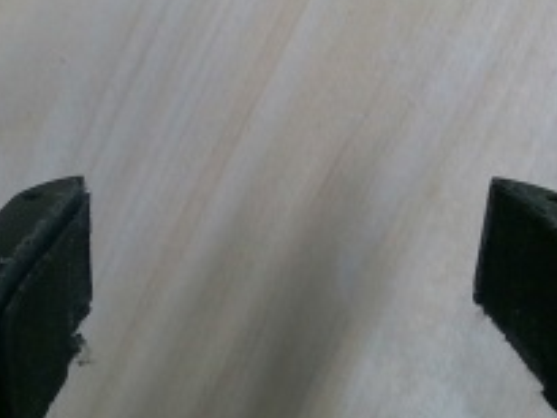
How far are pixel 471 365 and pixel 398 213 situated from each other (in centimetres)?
4.1

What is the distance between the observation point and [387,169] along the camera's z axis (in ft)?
0.50

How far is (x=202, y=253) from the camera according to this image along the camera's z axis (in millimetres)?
149

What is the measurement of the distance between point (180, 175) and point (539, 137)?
0.301 ft

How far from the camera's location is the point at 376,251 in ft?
0.49

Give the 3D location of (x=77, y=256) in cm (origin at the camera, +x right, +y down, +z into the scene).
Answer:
(-3.1, 0.7, 9.0)

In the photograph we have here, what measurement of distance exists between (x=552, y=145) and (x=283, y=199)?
70 mm

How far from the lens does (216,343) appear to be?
0.483 feet

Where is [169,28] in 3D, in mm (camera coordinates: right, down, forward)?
(-29, -48, 152)

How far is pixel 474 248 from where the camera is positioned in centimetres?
15.1

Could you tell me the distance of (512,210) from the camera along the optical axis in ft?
0.31

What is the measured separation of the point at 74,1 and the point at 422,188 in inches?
4.08

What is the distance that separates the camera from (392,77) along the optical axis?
0.503 ft

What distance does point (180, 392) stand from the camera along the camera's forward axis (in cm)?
14.6

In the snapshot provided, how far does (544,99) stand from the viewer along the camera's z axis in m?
0.15

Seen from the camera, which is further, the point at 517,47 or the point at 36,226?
the point at 517,47

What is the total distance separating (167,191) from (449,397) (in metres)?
0.09

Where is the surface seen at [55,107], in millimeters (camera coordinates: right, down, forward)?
(-58, -27, 149)

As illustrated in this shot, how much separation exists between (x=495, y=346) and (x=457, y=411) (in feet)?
0.06

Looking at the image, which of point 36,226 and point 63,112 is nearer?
point 36,226

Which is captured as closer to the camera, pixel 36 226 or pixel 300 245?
pixel 36 226
